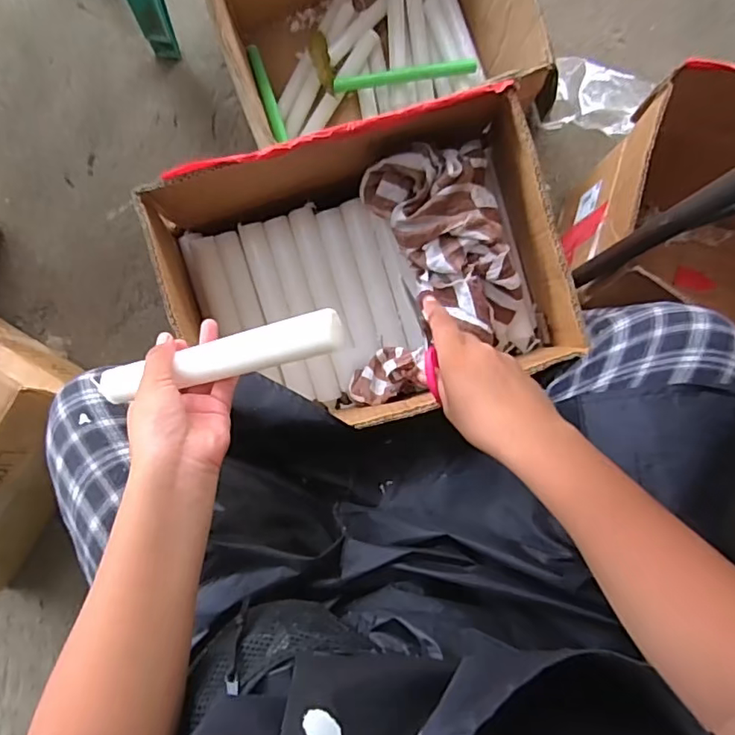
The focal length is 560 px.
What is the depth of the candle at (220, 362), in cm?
41.6
